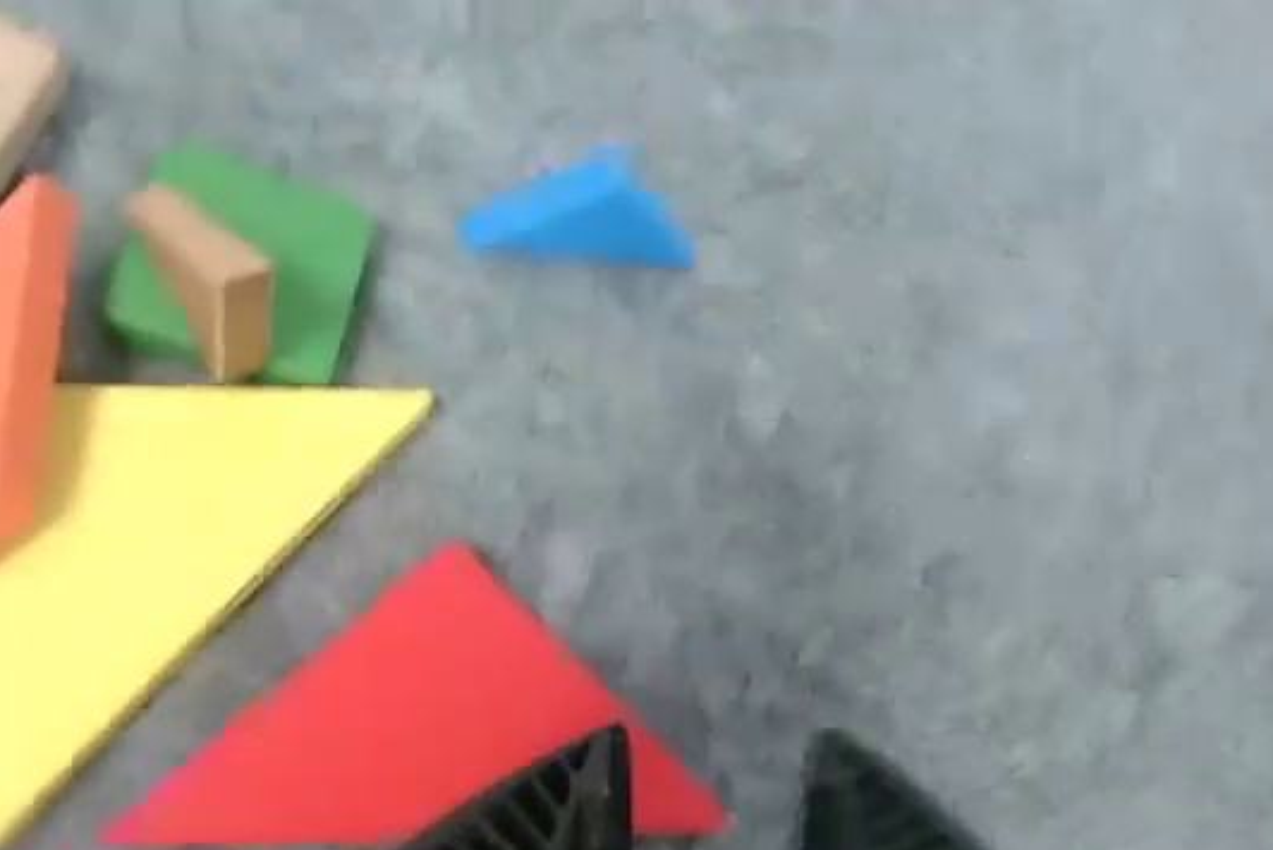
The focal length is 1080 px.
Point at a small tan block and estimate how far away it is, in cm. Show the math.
Pixel: (202, 274)
Endpoints: (169, 187), (265, 361)
Size in pixels = √((265 − 169)² + (361 − 187)²) = 199 px
Actual size ≈ 3.2 cm
Distance = focal length × actual size ÷ size in pixels = 1080 × 3.2 ÷ 199 = 17.4 cm
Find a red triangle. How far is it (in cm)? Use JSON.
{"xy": [424, 721], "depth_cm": 17.4}
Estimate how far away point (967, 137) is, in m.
0.264
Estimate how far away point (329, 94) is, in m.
0.203
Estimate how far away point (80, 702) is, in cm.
15.7
